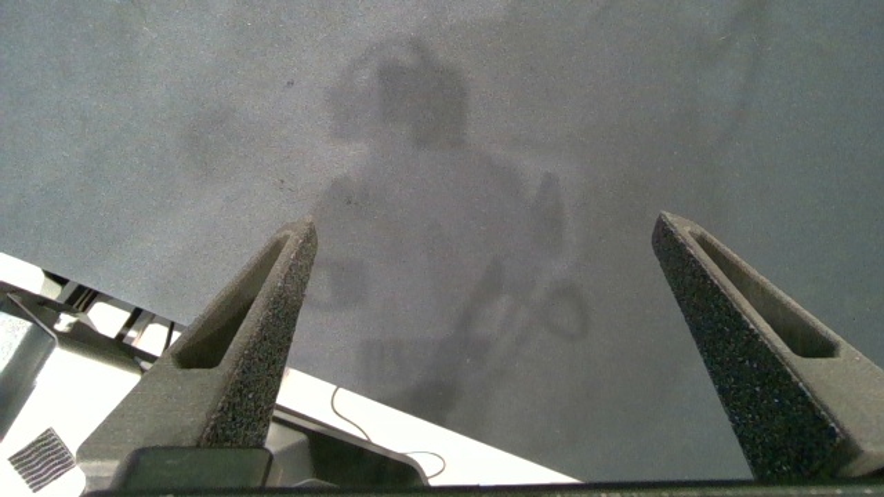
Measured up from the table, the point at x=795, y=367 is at six inches.
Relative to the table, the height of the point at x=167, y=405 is six inches.
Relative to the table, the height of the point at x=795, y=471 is six inches.
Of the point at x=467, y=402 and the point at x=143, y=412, the point at x=467, y=402 is lower.
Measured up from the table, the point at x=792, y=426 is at six inches.
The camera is eight inches above the table.
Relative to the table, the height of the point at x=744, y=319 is six inches.
